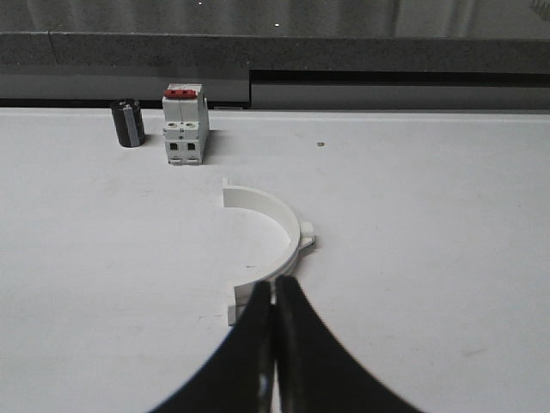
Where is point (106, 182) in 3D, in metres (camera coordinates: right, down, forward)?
(-0.163, -0.013, 0.416)

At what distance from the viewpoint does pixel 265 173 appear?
43.6cm

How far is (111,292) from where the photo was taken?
307 millimetres

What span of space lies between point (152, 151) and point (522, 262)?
0.37 m

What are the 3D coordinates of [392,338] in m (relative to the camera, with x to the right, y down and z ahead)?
(0.079, 0.093, 0.279)

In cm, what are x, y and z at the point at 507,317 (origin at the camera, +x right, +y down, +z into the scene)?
(16.2, 8.3, 29.5)

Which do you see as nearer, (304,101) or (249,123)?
(249,123)

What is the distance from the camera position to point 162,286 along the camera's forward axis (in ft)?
1.02

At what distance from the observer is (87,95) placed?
21.65 inches

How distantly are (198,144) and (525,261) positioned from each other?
30.9cm

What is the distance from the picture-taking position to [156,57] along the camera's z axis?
50.2cm

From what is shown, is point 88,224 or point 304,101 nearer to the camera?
point 88,224

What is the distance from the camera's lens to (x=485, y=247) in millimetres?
350

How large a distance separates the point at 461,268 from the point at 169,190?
10.46 inches

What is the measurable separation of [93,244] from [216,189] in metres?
0.12

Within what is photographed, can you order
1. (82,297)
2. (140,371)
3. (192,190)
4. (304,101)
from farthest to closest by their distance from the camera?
(304,101)
(192,190)
(82,297)
(140,371)

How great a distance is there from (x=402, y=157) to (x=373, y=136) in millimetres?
54

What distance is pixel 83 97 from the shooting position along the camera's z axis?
55.2 centimetres

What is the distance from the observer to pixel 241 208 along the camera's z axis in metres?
0.39

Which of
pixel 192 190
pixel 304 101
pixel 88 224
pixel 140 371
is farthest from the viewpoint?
pixel 304 101

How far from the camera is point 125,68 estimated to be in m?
0.52

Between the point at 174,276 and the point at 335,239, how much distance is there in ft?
0.44

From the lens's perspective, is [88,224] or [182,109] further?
[182,109]
